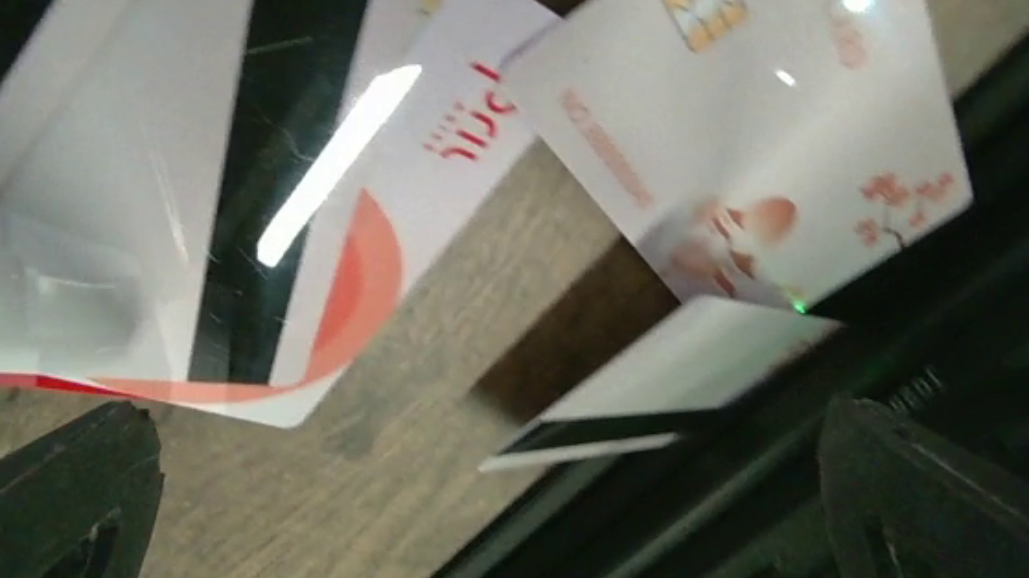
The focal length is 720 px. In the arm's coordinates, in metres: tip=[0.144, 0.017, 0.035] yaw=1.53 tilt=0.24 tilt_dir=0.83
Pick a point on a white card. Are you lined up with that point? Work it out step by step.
White card: at (746, 100)
Spot straight below the gripper: (457, 296)
Offset right in the image ≈ 0.044 m
Offset up in the image ≈ 0.033 m
Image right, in the arm's axes = (cos(yaw), sin(yaw)) = (cos(1.53), sin(1.53)) = (0.041, 0.999)
Image up, in the arm's axes = (-sin(yaw), cos(yaw)) = (-0.999, 0.041)
Move = offset right × image right + offset up × image up = 0.044 × (0.041, 0.999) + 0.033 × (-0.999, 0.041) = (-0.031, 0.045) m
Target = tip + move = (0.144, 0.017) + (-0.031, 0.045) = (0.113, 0.062) m
Distance to move = √((-0.031)² + 0.045²) = 0.055 m
Lined up (within 0.02 m)? 0.055 ≥ 0.02, so no
